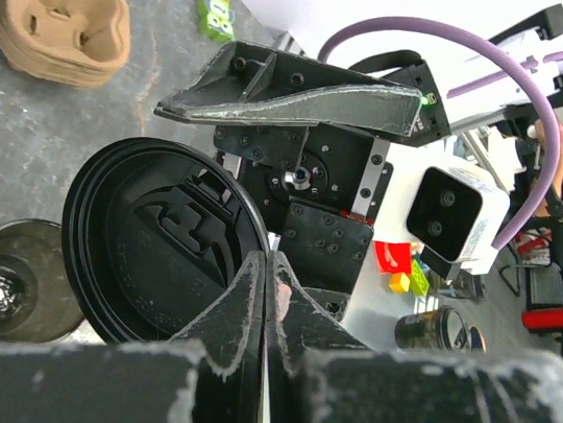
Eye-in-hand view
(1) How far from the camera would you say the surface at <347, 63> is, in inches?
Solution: 30.9 inches
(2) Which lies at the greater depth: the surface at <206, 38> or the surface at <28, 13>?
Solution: the surface at <206, 38>
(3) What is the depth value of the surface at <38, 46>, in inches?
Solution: 14.0 inches
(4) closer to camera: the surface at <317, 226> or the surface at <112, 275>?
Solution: the surface at <112, 275>
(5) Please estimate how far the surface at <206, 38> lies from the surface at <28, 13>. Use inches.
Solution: 10.8 inches
